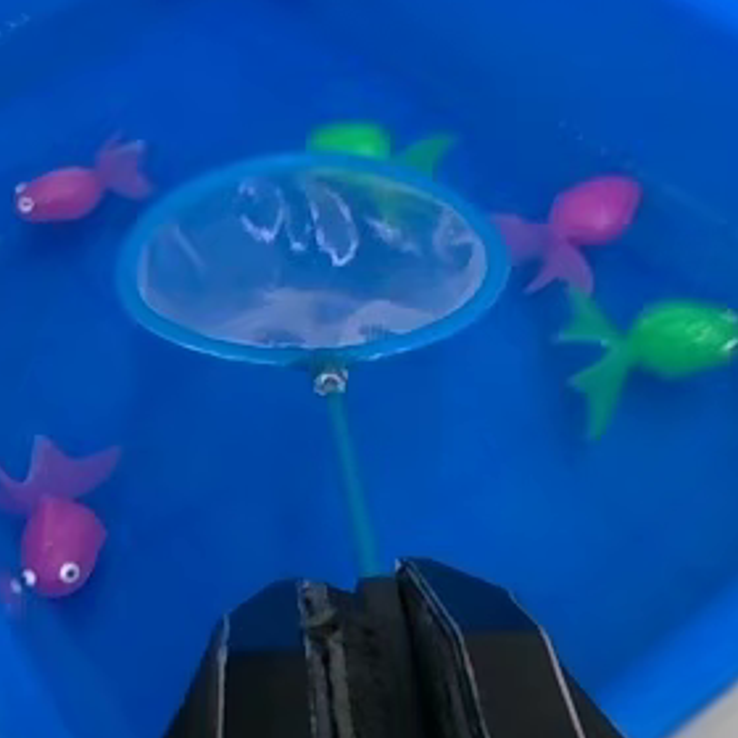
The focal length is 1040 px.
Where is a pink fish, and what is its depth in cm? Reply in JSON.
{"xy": [69, 191], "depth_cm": 28.2}
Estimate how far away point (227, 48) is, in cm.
32.2
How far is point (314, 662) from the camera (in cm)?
7.4
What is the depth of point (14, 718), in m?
0.146
